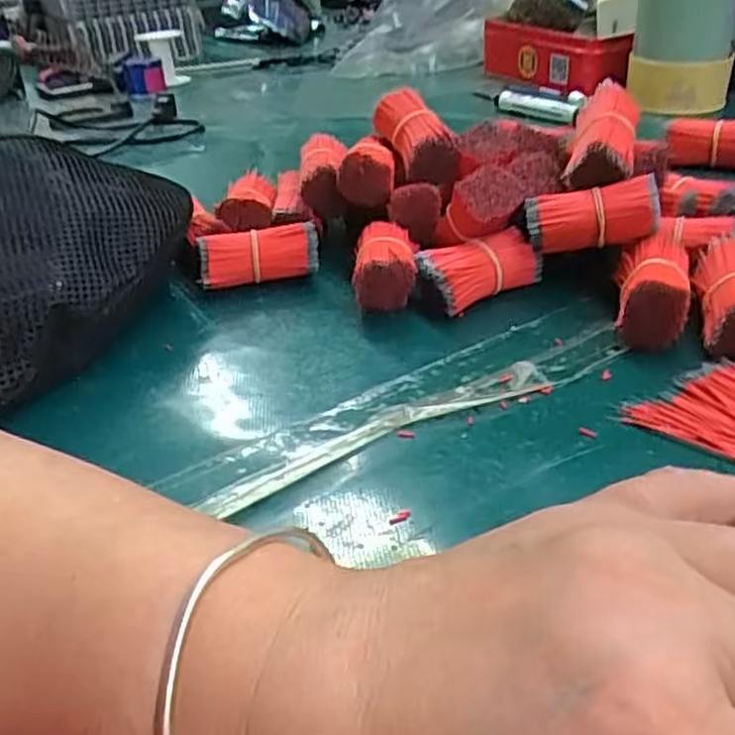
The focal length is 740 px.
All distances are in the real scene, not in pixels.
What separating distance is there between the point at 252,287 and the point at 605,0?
597mm

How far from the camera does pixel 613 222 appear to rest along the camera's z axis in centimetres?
41.5

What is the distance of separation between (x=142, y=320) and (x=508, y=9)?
0.69m

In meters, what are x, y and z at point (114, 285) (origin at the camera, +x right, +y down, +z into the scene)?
(-0.138, -0.045, 0.405)

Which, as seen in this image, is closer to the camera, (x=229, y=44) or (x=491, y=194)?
(x=491, y=194)

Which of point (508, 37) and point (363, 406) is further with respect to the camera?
point (508, 37)

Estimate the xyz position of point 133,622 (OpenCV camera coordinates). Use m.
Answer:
(-0.054, 0.059, 0.172)

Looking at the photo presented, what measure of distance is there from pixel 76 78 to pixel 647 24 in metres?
0.77

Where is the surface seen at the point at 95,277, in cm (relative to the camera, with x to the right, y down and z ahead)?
(-14.6, -4.8, 39.7)

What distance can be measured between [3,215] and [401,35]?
2.442ft

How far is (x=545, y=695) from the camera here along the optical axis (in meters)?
0.13

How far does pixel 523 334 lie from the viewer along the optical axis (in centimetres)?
40.3

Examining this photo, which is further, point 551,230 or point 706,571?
point 551,230

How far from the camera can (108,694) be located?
16.7cm

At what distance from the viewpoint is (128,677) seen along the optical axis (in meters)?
0.17

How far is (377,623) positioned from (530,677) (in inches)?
1.64

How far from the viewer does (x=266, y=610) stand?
173 millimetres

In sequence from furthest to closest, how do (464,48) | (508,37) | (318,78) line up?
(318,78), (464,48), (508,37)

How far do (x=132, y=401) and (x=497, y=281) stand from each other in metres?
0.21

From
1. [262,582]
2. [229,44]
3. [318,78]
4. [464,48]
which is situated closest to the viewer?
[262,582]

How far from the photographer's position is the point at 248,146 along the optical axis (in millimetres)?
779

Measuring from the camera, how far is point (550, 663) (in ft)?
0.44

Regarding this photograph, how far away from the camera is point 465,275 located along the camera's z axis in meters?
0.42
